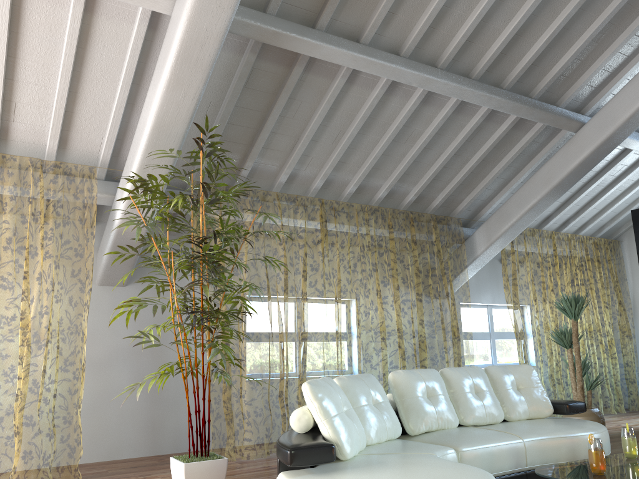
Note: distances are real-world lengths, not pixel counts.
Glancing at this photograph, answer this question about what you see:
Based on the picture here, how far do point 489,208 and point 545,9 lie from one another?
2805mm

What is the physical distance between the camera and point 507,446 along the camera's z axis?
11.2 feet

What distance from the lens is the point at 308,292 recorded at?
10.9 meters

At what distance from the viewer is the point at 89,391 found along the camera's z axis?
5.23 meters

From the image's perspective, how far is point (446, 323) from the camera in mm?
11412

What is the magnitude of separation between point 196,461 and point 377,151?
11.3 ft

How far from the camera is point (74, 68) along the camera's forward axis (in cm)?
416

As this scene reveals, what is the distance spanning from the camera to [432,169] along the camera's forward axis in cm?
622

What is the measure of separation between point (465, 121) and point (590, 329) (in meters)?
15.9

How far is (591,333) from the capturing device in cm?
1883

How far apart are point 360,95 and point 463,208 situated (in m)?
2.52

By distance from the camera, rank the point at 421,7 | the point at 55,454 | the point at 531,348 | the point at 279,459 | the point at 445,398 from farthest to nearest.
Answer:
the point at 531,348 → the point at 55,454 → the point at 421,7 → the point at 445,398 → the point at 279,459

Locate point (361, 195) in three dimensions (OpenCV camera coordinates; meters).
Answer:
(0.48, -0.50, 6.32)

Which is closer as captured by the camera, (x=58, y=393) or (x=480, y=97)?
(x=480, y=97)

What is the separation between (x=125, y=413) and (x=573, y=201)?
20.2ft

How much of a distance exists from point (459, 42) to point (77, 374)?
868 centimetres

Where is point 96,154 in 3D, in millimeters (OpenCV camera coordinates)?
(-1965, -745, 4875)

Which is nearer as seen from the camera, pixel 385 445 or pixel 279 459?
pixel 279 459

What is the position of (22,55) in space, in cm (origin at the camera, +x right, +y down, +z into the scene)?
(-213, -133, 398)

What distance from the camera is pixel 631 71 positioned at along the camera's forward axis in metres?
5.70

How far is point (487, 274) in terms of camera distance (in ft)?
27.3

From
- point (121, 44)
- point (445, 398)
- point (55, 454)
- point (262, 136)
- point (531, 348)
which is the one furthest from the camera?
point (531, 348)
